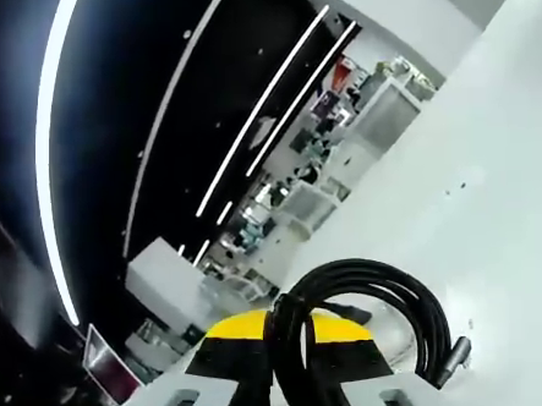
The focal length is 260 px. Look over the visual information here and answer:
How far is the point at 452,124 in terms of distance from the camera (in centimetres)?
47.7

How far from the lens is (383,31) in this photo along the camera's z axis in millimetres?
2076

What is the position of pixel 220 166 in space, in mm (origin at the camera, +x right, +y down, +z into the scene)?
(-970, -693, 4904)

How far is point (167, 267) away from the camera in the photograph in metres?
4.39

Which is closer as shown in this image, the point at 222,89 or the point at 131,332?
the point at 222,89

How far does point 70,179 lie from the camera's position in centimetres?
225.5

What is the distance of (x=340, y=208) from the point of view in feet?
3.20

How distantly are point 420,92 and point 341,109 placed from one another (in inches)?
109.16

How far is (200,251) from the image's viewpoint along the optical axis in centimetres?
553.8

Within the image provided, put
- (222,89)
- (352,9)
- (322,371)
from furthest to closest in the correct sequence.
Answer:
(222,89), (352,9), (322,371)

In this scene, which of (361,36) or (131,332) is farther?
(131,332)

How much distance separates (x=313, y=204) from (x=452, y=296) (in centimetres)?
228.8

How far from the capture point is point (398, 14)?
6.012ft

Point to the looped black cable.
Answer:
[382,281]

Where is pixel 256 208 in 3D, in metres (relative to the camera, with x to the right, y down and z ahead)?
(-0.296, 0.110, 5.213)

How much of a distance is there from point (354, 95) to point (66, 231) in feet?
17.16

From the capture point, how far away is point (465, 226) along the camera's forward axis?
262 millimetres

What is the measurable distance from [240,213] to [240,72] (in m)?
2.79
